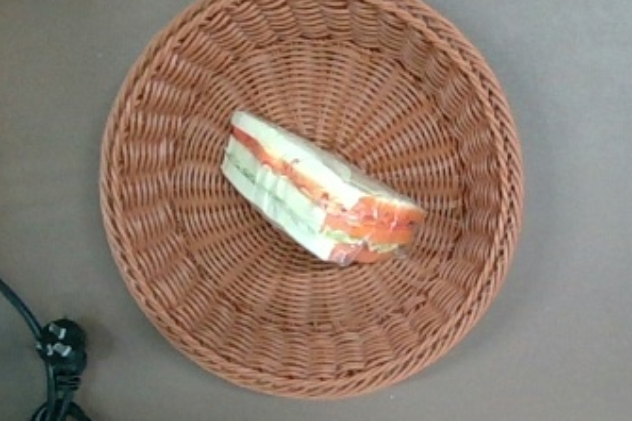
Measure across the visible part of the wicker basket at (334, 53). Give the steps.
Real size ≈ 29.0 cm
Edges: (100, 184), (521, 184)
Size in the image = 521 − 100 = 421 px
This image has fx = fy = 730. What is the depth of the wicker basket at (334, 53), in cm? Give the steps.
Distance = focal length × real size / size in the image = 730 × 29.0 / 421 = 50.3 cm
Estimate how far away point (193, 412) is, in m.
0.592
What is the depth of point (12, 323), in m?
0.581
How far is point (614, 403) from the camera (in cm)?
58.3
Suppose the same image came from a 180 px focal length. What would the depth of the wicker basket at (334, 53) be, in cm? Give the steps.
Distance = focal length × real size / size in the image = 180 × 29.0 / 421 = 12.4 cm
